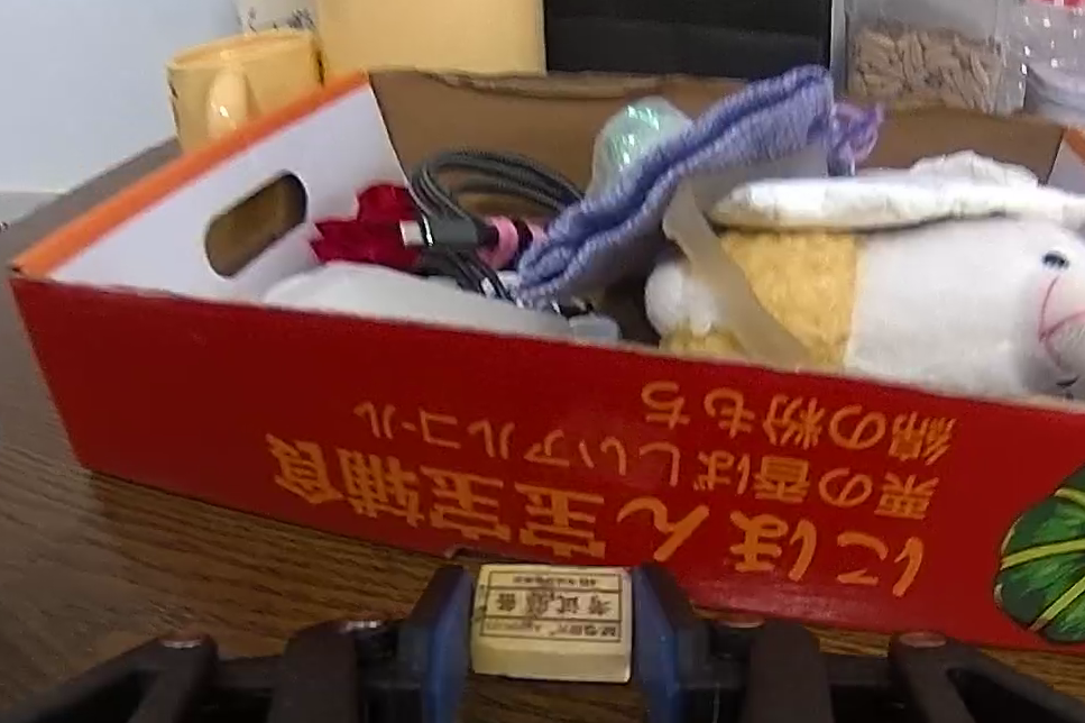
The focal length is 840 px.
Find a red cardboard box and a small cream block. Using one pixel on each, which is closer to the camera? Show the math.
Red cardboard box: at (664, 476), depth ≈ 16.7 cm
Small cream block: at (552, 628), depth ≈ 12.4 cm
Compare the depths: 12.4 < 16.7
Closer: small cream block
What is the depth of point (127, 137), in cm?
89.9
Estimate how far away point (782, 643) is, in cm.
9.1
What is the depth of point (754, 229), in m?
0.19
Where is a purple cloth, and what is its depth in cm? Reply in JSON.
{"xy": [664, 184], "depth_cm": 18.6}
